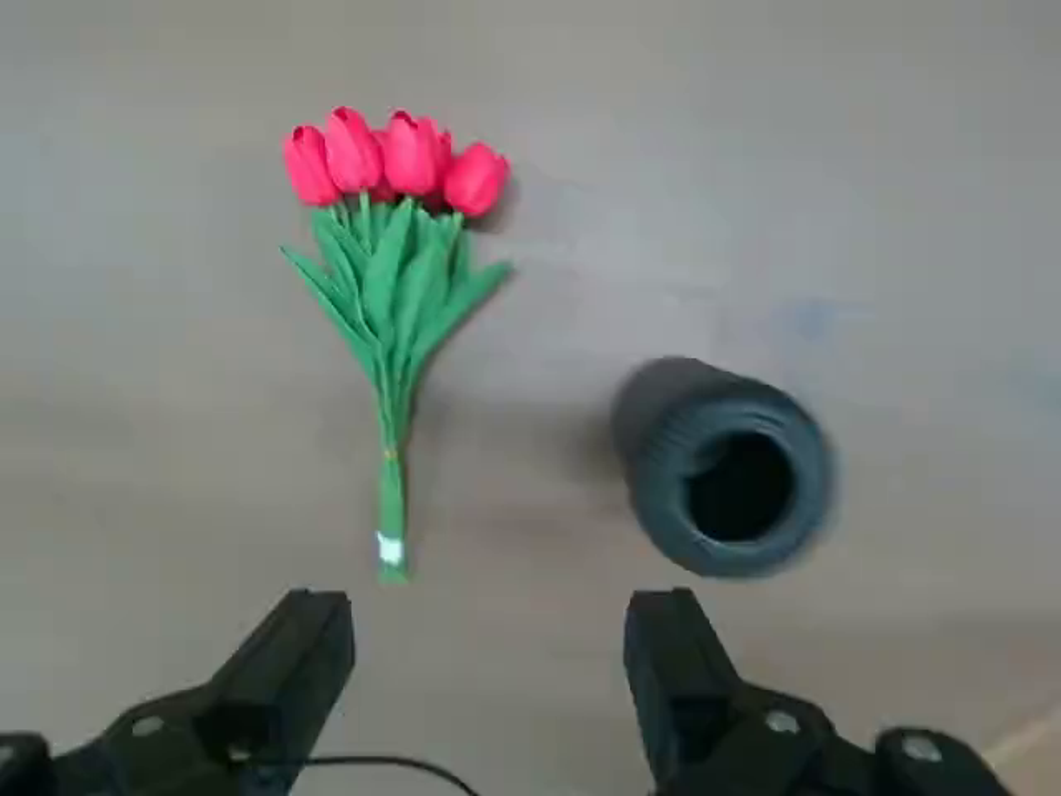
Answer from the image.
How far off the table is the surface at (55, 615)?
about 0.0 centimeters
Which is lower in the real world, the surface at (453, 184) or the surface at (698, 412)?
the surface at (453, 184)
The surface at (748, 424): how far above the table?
about 19.6 centimeters
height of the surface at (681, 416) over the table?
about 19.4 centimeters
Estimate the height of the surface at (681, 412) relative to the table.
about 19.3 centimeters
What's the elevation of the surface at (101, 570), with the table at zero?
about 0.0 centimeters
